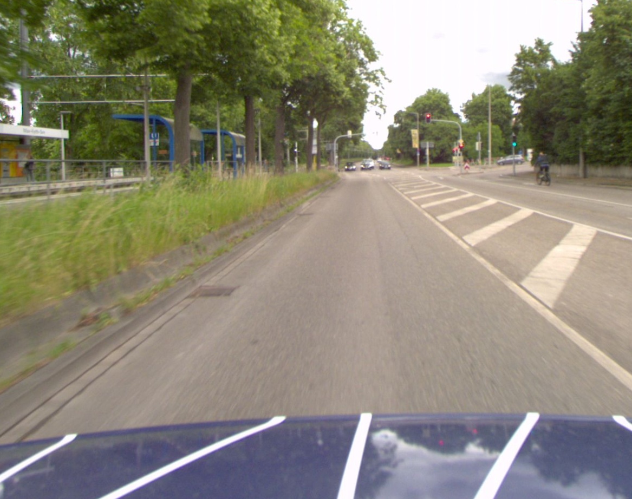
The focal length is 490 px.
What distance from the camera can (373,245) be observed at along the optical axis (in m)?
9.83

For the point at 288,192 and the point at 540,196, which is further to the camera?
the point at 540,196

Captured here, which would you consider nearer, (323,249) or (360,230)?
(323,249)

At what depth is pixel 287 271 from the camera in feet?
26.6

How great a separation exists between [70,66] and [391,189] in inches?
866

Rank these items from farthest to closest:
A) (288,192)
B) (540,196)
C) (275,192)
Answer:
(540,196) > (288,192) > (275,192)

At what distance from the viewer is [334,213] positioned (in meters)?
16.7

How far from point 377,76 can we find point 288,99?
8556 mm

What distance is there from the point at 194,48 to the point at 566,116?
2443 cm

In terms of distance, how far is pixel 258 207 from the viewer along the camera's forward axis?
12654 mm

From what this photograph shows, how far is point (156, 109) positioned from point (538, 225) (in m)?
38.5

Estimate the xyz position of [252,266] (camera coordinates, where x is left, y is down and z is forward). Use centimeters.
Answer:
(103, 25, 864)

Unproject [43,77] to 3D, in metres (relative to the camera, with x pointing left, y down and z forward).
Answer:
(3.34, -2.14, 6.20)

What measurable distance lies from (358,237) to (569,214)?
6.74 metres

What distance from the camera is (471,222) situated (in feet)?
42.4

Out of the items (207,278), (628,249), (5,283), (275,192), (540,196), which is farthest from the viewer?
(540,196)

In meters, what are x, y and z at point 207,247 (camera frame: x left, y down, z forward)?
(1.81, -0.09, 8.73)

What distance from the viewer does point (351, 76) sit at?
1143 inches

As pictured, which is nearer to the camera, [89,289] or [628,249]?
[89,289]

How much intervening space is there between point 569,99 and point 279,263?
26.6 meters

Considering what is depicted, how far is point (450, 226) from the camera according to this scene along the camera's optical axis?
40.7ft

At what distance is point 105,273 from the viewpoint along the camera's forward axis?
18.8 feet

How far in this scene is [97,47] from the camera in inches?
471
